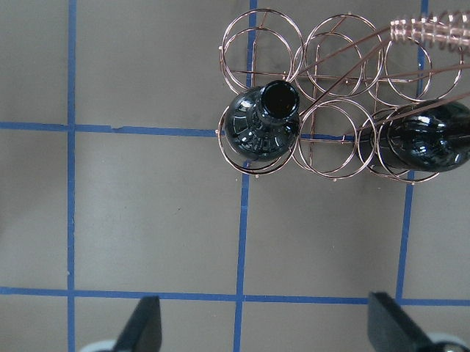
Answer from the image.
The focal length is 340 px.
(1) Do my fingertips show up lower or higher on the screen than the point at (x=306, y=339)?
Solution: higher
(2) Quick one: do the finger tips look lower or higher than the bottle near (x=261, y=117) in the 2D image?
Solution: lower
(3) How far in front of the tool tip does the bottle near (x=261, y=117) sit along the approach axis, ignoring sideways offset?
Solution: around 8.3 centimeters
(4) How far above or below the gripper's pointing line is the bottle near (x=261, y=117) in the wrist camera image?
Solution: up: 9.2 centimeters
